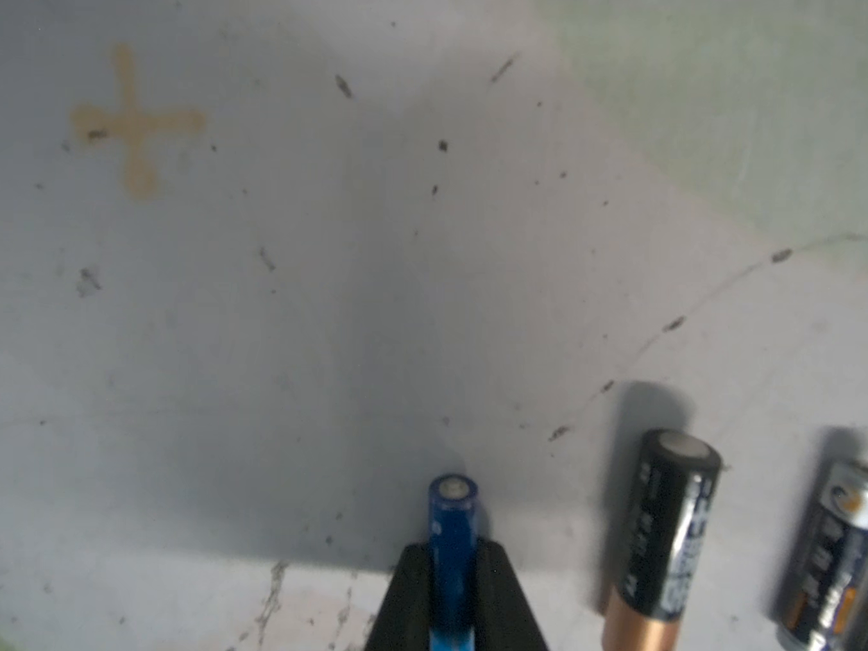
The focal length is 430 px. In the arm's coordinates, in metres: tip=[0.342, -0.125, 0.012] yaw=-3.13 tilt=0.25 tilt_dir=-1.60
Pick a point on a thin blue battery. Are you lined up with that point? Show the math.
Thin blue battery: pixel (453, 512)
Where the gripper would land: (452, 547)
Error right in the picture ≈ 0.000 m
Error up in the picture ≈ 0.014 m
Picture right, in the arm's axes = (cos(yaw), sin(yaw)) = (cos(-3.13), sin(-3.13)) = (-1.000, -0.012)
Picture up, in the arm's axes = (-sin(yaw), cos(yaw)) = (0.012, -1.000)
Move = error right · picture right + error up · picture up = 0.000 · (-1.000, -0.012) + 0.014 · (0.012, -1.000) = (0.000, -0.014) m
Goal = tip + move = (0.342, -0.125) + (0.000, -0.014) = (0.342, -0.139) m
Distance to move = √(0.000² + (-0.014)²) = 0.014 m
Lined up (within 0.02 m)? 0.014 < 0.02, so yes
